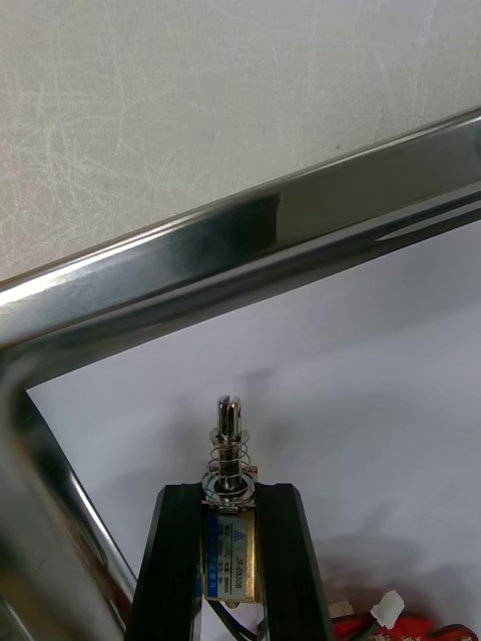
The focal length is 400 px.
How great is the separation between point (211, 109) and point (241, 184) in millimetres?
19

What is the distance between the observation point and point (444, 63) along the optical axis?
0.10m

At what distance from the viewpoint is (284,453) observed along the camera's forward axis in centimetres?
11.7

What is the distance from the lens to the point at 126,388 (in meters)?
0.11

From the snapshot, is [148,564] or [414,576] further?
[414,576]

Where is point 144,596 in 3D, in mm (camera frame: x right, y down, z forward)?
(-16, 51, 70)

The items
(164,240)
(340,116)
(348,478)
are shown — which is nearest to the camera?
(164,240)

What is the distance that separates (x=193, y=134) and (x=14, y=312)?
2.31 inches

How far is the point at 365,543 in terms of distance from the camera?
127mm

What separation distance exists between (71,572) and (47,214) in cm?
10.2

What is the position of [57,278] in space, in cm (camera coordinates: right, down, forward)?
(-3.3, -0.6, 7.5)

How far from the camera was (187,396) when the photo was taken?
111 mm

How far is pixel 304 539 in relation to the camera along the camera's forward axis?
0.08 m

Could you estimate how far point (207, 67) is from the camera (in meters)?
0.09

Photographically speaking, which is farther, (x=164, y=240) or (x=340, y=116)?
(x=340, y=116)

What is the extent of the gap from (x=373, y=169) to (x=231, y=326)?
0.175 feet

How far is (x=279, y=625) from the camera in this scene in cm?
6.5

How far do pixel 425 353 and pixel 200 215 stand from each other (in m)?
0.08

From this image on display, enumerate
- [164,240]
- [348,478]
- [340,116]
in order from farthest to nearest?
[348,478], [340,116], [164,240]

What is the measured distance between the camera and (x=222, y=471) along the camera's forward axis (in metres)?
0.10

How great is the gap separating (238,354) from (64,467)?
6.1cm

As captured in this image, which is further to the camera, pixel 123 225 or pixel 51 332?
pixel 123 225

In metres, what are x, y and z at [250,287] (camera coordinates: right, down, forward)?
(0.005, -0.006, 0.102)
